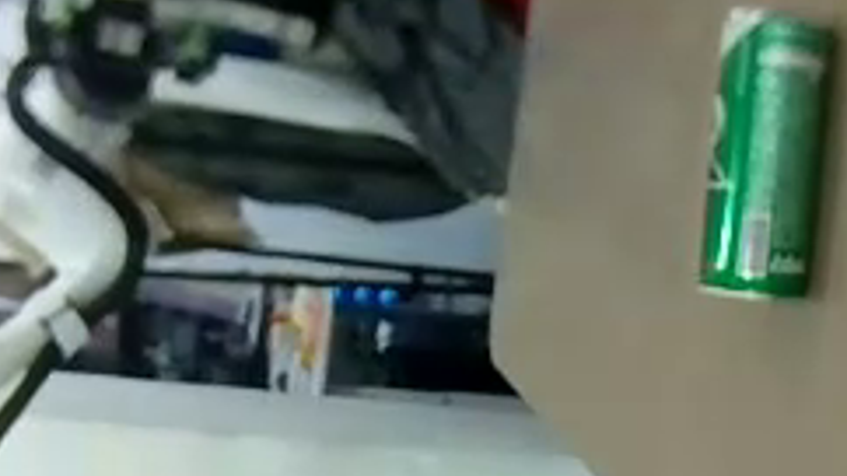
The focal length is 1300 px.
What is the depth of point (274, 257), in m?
1.891
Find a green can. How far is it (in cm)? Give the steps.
Pixel: (771, 110)
Edges: (752, 294), (782, 16)
Apparent span = √((782 − 752)² + (294 − 16)²) = 280 px
Actual span ≈ 13.1 cm
Distance = focal length × actual span ÷ apparent span = 1300 × 13.1 ÷ 280 = 60.8 cm
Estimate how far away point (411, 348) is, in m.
2.723
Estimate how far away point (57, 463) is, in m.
1.724
